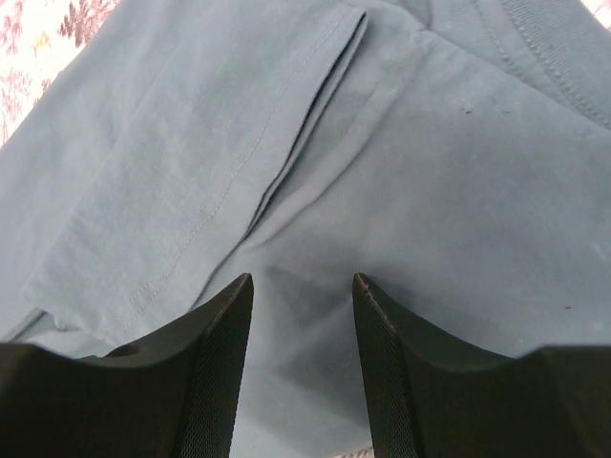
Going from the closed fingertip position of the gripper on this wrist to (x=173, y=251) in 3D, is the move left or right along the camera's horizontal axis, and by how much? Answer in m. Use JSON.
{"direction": "left", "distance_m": 0.063}

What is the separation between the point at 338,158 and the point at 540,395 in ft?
0.405

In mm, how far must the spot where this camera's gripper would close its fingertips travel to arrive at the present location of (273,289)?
20

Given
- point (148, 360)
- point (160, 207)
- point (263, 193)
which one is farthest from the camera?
point (160, 207)

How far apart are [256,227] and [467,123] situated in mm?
93

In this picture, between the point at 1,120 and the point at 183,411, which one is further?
the point at 1,120

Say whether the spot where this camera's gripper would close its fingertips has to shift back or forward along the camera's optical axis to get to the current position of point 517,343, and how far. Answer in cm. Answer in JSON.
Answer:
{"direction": "back", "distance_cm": 2.1}

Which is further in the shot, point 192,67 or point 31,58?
point 31,58

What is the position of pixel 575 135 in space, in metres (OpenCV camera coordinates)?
(0.087, -0.031, 0.120)

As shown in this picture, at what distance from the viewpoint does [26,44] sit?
25.3 cm

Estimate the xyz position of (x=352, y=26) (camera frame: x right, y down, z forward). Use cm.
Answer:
(1.8, -7.9, 14.2)

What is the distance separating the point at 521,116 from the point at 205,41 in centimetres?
13.8

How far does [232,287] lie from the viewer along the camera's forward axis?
0.409 feet

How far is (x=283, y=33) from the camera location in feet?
0.517

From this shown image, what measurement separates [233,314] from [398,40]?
11.6 centimetres

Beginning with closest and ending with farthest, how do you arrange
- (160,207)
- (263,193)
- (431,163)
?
(431,163) → (263,193) → (160,207)

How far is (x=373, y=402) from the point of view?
0.343 feet

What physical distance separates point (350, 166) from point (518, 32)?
0.073m

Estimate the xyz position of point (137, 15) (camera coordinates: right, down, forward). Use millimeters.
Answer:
(-91, -118, 201)

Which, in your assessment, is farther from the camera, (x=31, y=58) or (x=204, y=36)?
(x=31, y=58)

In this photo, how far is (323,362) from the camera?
0.511 ft

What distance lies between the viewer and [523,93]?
12.6 centimetres

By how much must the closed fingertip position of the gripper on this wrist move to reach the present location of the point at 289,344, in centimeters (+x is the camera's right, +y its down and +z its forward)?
(-0.6, 2.9, 1.2)

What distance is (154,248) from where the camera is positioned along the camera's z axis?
0.606 feet

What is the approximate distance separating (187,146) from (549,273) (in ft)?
0.511

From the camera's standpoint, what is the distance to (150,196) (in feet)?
0.609

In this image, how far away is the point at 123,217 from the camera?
19.1 cm
